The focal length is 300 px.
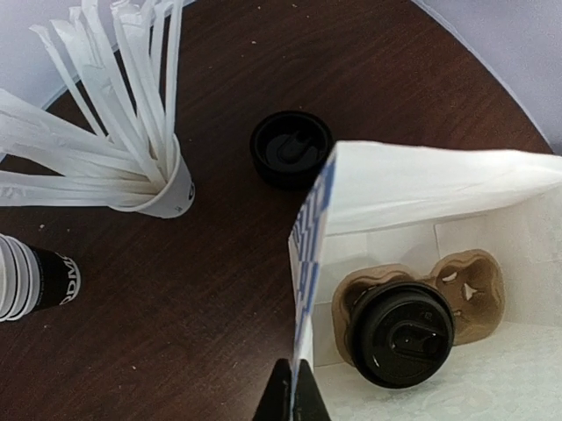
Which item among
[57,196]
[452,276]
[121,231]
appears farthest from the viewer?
[121,231]

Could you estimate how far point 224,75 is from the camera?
1.227ft

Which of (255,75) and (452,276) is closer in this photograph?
(452,276)

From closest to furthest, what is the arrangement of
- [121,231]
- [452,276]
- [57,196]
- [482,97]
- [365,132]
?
1. [57,196]
2. [452,276]
3. [121,231]
4. [365,132]
5. [482,97]

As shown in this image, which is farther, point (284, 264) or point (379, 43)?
point (379, 43)

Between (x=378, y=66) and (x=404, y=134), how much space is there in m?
0.12

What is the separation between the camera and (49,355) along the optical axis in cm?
29.0

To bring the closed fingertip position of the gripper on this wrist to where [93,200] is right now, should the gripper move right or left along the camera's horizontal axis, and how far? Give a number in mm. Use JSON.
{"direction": "left", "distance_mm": 154}

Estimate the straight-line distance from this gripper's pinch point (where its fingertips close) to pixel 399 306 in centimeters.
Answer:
14.1

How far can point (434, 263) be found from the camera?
0.34 m

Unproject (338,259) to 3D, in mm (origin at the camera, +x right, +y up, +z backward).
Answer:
(57, -46, -334)

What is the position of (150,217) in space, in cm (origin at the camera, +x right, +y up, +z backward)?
(-16.8, 0.3, -33.4)

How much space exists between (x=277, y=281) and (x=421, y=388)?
19.2 cm

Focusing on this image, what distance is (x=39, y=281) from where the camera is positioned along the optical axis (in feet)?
0.74

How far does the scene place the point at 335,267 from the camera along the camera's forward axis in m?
0.33

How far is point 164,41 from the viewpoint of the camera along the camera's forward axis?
1.255 ft

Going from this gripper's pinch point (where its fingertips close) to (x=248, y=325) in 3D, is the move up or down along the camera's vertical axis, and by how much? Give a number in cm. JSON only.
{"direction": "down", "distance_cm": 6.8}

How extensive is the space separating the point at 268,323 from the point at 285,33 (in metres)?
0.41

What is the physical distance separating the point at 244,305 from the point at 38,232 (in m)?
0.32

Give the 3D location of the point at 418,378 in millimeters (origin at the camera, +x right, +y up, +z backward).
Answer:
(104, -127, -197)

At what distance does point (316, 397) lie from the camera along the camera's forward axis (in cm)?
6.8

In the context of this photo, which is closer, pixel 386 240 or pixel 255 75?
pixel 386 240

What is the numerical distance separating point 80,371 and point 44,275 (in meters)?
0.16

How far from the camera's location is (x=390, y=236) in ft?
1.12

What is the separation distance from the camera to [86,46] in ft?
0.51

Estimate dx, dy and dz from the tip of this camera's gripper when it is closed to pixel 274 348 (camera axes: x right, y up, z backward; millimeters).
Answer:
(-17, -95, -223)

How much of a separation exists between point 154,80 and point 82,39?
0.07m
